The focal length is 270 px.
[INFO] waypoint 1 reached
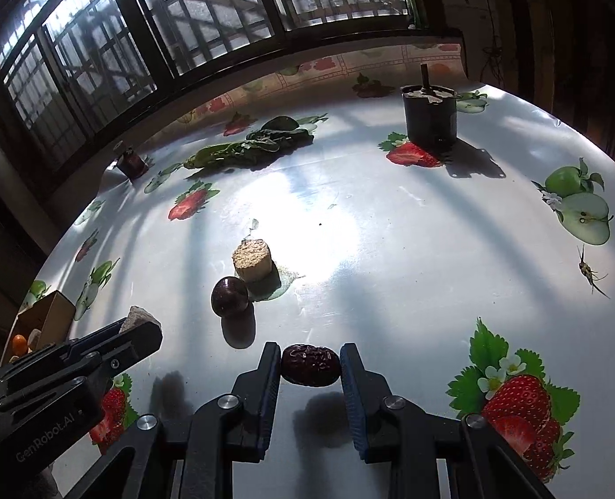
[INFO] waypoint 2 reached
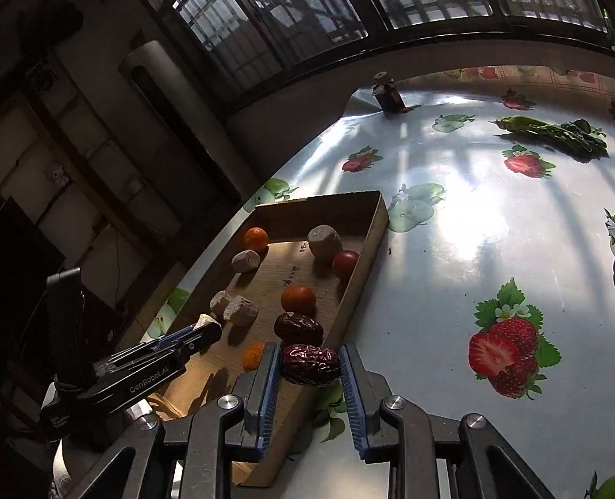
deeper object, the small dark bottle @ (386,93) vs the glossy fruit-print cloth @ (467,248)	the small dark bottle
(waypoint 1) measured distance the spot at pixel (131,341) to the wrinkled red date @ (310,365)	9.7 centimetres
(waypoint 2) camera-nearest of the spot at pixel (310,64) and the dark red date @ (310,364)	the dark red date @ (310,364)
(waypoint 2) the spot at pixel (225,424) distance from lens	6.4 centimetres
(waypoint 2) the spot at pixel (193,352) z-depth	19.8 centimetres
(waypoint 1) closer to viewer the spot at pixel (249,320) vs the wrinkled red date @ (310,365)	the wrinkled red date @ (310,365)
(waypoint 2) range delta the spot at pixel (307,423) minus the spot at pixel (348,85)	-101.8 centimetres
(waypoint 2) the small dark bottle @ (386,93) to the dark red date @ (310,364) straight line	60.4 centimetres
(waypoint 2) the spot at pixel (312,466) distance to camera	14.6 centimetres
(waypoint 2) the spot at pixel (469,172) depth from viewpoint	28.5 centimetres
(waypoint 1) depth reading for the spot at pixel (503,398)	8.8 centimetres
